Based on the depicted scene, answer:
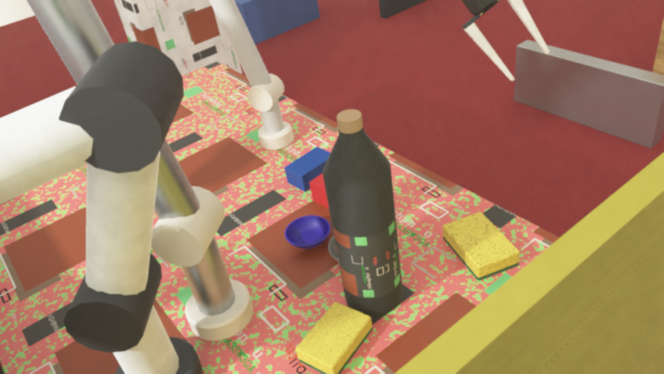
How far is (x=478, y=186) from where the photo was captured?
2030 millimetres

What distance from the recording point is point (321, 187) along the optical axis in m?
1.03

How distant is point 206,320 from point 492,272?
429 mm

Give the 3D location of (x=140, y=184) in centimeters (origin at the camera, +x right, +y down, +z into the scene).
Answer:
(-18.7, -0.3, 55.6)

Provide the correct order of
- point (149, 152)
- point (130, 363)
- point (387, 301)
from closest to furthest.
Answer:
point (149, 152), point (130, 363), point (387, 301)

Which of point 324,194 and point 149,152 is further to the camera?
point 324,194

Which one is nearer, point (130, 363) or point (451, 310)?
point (130, 363)

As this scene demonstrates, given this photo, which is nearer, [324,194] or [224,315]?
[224,315]

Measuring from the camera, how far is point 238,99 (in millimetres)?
1465

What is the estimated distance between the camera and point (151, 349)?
70.7cm

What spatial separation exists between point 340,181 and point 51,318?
55.8 cm

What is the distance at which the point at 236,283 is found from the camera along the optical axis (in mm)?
877

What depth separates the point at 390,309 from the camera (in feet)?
2.72

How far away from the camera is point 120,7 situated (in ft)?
6.87

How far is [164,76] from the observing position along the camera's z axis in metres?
0.53

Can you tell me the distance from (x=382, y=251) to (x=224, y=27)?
593 mm

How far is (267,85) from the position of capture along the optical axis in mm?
1166

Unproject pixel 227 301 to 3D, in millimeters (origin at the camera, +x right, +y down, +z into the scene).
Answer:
(-152, 166, 828)

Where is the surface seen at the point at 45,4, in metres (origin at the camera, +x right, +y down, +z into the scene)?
(-0.287, -0.182, 0.572)

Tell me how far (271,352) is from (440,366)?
1.860 feet

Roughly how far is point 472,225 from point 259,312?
363 mm

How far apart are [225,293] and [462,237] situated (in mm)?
372

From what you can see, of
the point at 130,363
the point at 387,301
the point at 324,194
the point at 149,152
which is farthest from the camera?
the point at 324,194
